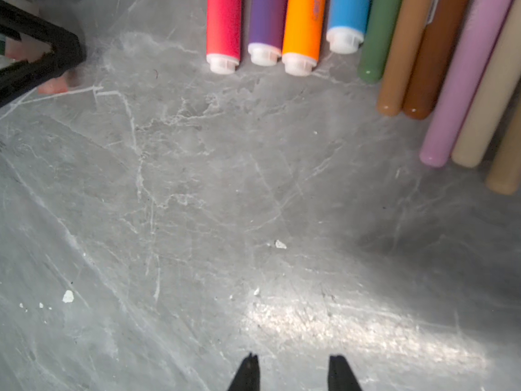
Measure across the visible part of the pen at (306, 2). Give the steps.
Physical size ≈ 1.5 cm
Edge pixels: (288, 0), (325, 5)
Size in the image = √((325 − 288)² + (5 − 0)²) = 37 px
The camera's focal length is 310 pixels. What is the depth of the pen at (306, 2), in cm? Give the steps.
Distance from the camera = focal length × physical size ÷ size in the image = 310 × 1.5 ÷ 37 = 12.6 cm
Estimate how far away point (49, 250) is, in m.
0.225
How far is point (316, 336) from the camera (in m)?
0.148
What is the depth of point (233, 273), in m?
0.163
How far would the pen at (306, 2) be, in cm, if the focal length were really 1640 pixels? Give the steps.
Distance from the camera = focal length × physical size ÷ size in the image = 1640 × 1.5 ÷ 37 = 66.5 cm
